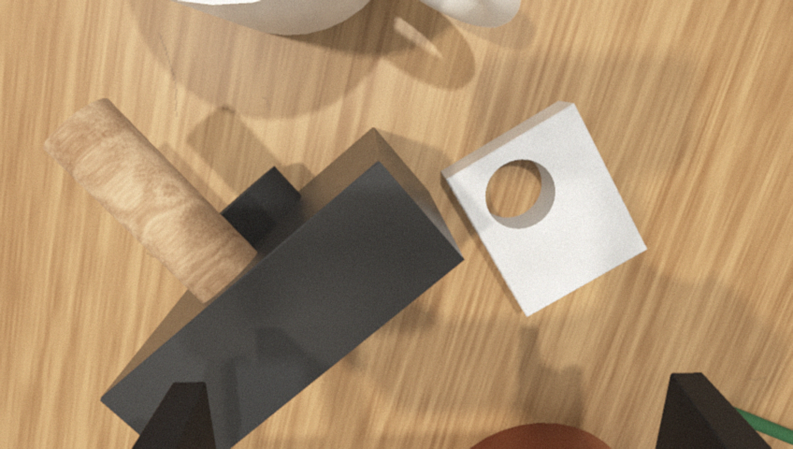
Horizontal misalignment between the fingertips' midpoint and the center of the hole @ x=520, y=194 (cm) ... 5 cm
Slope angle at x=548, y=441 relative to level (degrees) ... 90°
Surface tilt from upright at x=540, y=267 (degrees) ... 90°
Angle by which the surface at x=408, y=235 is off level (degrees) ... 0°
